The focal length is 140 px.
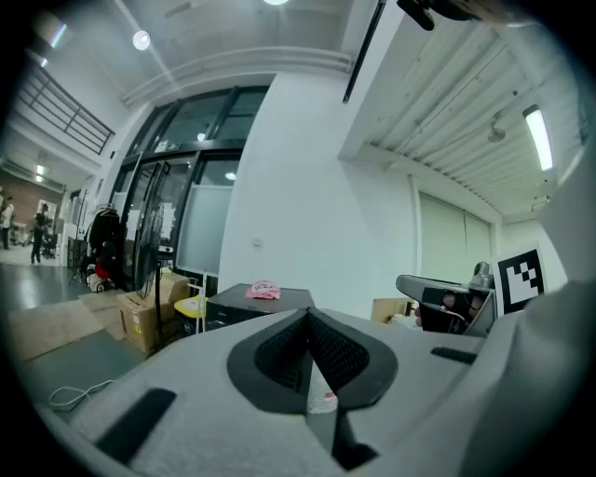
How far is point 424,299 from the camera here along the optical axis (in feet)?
0.463

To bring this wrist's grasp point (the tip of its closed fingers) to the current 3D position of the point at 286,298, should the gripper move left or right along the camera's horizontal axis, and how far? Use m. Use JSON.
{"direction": "left", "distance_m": 0.105}

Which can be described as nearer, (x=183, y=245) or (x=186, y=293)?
(x=186, y=293)

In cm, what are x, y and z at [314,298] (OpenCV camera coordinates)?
(13.4, 61.9, 138.8)

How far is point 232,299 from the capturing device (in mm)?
719

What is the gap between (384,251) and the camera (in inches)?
59.07

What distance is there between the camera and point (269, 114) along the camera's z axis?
1607 mm

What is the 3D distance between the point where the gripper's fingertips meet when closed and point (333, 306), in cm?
148.7

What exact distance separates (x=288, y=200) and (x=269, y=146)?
77.9 cm

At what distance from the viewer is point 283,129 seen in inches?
62.30

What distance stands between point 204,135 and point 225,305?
2.834 meters

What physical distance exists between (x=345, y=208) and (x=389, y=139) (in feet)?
3.681

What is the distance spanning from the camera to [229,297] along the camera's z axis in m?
0.738

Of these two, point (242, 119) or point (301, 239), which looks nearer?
point (301, 239)

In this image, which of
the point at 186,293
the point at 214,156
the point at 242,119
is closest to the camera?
the point at 186,293

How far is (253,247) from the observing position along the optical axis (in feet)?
4.593

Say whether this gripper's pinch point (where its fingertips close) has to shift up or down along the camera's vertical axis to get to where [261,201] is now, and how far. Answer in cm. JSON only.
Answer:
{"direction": "up", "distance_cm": 45.7}

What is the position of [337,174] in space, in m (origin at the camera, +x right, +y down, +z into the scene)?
(0.429, -0.764, 1.554)

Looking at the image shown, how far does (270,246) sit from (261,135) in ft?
4.750

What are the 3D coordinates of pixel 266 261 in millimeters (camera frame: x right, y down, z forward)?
(-351, 227, 1395)

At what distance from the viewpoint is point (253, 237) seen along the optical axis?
55.59 inches

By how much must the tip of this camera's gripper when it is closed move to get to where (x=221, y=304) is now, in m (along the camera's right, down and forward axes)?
(-0.418, 0.281, 0.515)

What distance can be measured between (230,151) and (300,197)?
56.21 inches

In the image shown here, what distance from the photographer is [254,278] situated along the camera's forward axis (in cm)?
136.7

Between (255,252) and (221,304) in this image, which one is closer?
(221,304)

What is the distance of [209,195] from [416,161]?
3.100m

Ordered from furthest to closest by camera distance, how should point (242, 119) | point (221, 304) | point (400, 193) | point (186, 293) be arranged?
point (242, 119)
point (400, 193)
point (186, 293)
point (221, 304)
